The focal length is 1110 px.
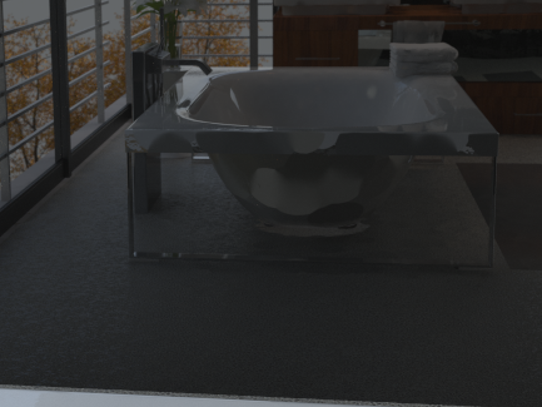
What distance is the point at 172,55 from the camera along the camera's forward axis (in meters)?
2.78

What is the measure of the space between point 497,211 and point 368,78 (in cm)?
46

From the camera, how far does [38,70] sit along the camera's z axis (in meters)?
2.81

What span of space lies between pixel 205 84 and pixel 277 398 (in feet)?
2.79

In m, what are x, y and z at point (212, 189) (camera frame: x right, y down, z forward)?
(-0.15, -0.04, 2.86)

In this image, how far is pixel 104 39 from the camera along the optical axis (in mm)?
2781

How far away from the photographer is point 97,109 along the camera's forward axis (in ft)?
9.27

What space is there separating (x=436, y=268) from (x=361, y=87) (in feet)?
1.64

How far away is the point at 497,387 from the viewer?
116 inches

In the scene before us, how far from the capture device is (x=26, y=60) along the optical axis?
281 centimetres

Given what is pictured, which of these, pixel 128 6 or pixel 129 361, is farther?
pixel 129 361

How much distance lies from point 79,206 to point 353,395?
34.2 inches

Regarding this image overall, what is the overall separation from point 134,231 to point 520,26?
1.09m

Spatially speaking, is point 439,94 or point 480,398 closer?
point 439,94

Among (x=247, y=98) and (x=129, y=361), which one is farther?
(x=129, y=361)

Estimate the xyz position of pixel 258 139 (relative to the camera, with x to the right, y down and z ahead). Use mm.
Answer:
(-32, -162, 2821)

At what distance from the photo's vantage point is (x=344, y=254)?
2880 mm

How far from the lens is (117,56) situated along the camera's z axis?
2790 millimetres

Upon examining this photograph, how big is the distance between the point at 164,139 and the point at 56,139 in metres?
0.28

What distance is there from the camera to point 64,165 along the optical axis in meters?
2.87

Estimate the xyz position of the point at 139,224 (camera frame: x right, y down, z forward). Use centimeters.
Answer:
(-34, 6, 289)
